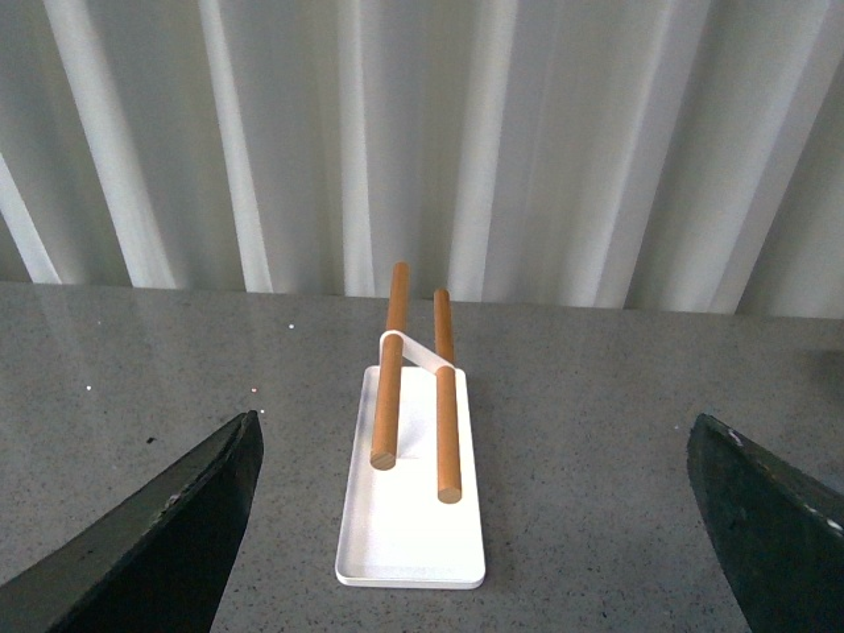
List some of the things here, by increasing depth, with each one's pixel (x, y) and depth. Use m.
1. brown wooden stick: [449, 456]; 0.308 m
2. brown wooden stick: [385, 426]; 0.309 m
3. white strap: [413, 351]; 0.392 m
4. white plastic tray: [396, 530]; 0.401 m

